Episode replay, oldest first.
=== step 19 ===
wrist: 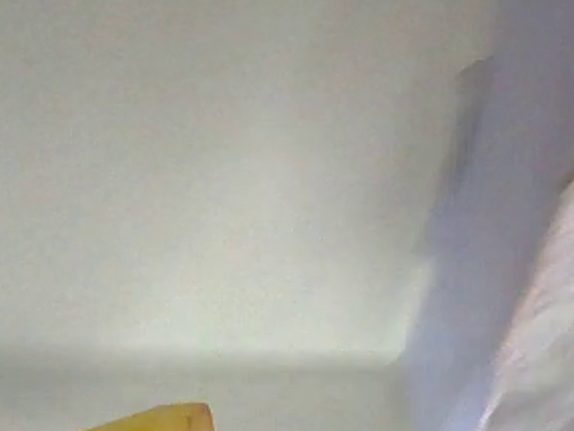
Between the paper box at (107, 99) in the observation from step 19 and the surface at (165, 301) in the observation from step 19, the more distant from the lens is the surface at (165, 301) in the observation from step 19.
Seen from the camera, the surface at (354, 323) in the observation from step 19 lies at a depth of 7 in.
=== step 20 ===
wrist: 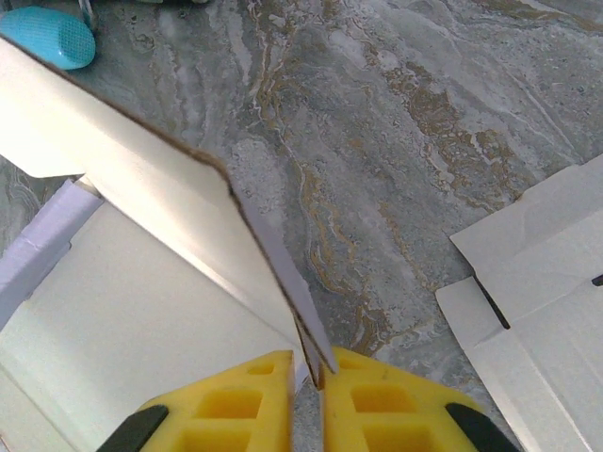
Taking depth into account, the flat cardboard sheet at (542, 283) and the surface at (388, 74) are 6 in apart.
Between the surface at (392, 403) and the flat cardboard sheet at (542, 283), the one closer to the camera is the surface at (392, 403).
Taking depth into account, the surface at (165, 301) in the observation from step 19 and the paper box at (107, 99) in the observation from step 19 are 2 in apart.
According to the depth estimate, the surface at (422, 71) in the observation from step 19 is 5 in from the camera.
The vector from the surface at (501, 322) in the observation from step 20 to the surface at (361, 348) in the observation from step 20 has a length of 3 in.
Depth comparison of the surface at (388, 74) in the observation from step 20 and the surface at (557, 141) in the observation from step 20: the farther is the surface at (388, 74) in the observation from step 20.
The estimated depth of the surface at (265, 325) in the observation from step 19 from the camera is 7 in.
